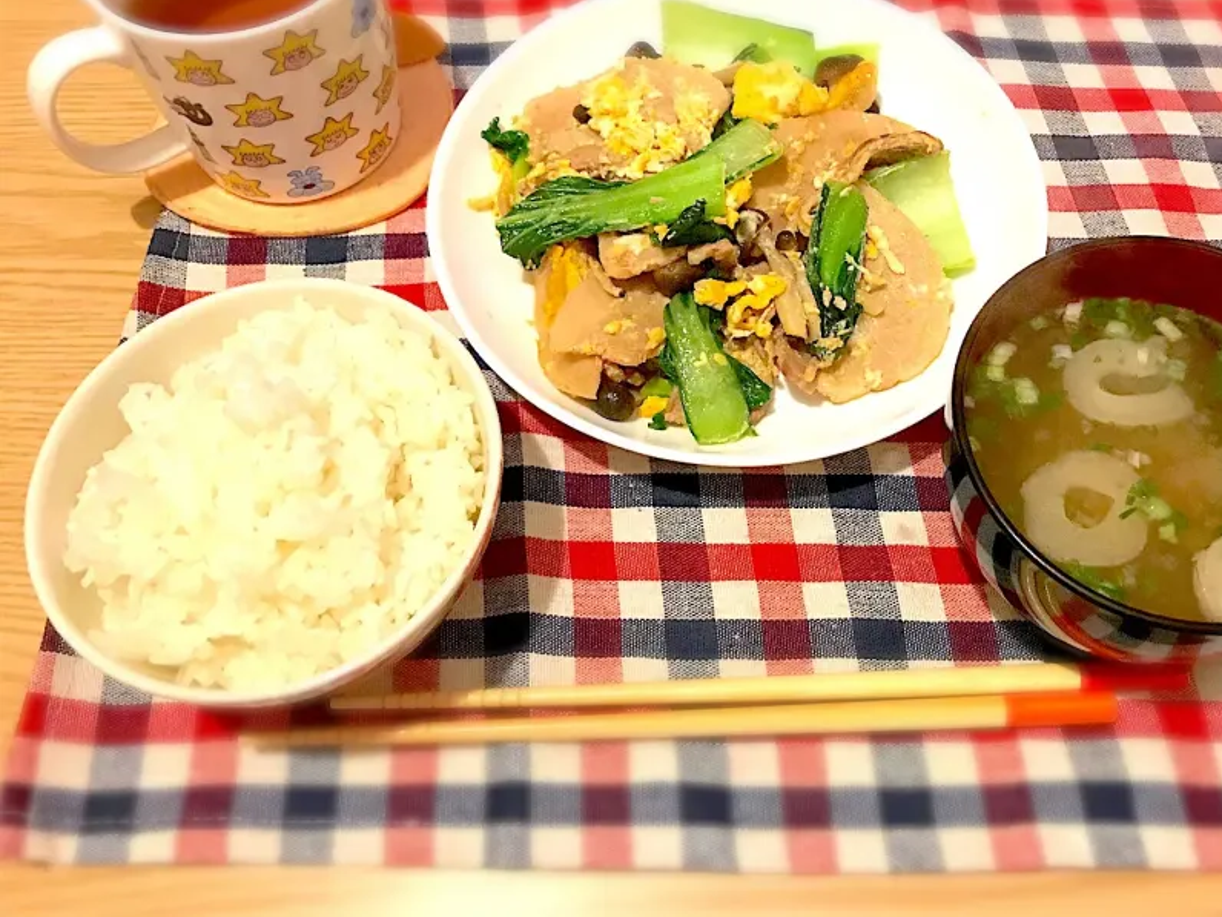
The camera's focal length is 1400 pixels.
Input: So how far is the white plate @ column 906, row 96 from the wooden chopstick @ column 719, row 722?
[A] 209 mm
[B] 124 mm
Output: A
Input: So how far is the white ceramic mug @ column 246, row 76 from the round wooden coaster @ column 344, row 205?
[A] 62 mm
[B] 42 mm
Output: A
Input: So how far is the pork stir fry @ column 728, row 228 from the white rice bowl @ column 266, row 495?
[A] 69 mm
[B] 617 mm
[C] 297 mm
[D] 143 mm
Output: D
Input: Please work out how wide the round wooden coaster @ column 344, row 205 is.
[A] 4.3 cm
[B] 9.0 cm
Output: B
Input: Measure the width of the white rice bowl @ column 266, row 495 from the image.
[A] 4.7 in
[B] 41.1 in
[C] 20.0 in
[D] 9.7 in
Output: A
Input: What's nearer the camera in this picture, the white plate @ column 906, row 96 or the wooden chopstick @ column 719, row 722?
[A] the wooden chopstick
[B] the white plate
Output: A
